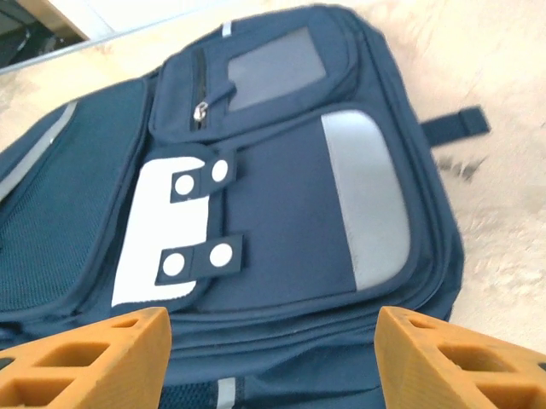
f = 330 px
Prompt: How wide is the grey panel, so I know how far to open the claw? Roughly is fine. Reply in plain English.
Response: I'd put it at 3 centimeters.

